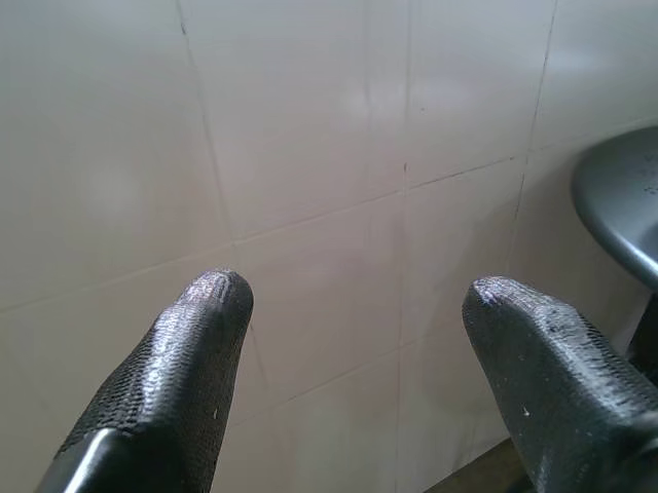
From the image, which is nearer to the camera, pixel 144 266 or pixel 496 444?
pixel 144 266

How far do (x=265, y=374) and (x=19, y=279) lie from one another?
260mm

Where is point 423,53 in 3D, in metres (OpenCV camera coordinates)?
(0.085, -0.176, 0.384)

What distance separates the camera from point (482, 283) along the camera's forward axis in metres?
0.098

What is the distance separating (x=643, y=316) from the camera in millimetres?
965

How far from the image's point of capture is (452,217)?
50.7 centimetres

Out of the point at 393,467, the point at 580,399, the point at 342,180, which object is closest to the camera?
the point at 580,399

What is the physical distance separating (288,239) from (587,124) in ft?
1.430

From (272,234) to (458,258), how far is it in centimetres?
26.9

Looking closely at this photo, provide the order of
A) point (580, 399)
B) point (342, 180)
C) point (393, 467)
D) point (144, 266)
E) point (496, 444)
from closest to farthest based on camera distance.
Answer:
point (580, 399) → point (144, 266) → point (342, 180) → point (393, 467) → point (496, 444)

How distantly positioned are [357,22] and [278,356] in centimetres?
34.6

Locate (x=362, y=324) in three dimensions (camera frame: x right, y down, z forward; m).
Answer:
(0.039, 0.098, 0.517)

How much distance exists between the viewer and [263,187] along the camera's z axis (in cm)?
36.9

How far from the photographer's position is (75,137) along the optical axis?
284mm

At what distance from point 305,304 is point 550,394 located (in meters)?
0.396

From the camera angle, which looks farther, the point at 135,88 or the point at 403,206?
the point at 403,206

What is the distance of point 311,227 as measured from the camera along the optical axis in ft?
1.356

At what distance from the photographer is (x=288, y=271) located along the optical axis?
1.392 feet

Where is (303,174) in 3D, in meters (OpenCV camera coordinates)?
(-0.025, -0.064, 0.382)

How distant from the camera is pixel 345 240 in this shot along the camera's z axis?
1.451ft

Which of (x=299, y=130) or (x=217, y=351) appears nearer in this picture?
(x=217, y=351)

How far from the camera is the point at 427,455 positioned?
795 millimetres

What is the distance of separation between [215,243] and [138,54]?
159 millimetres
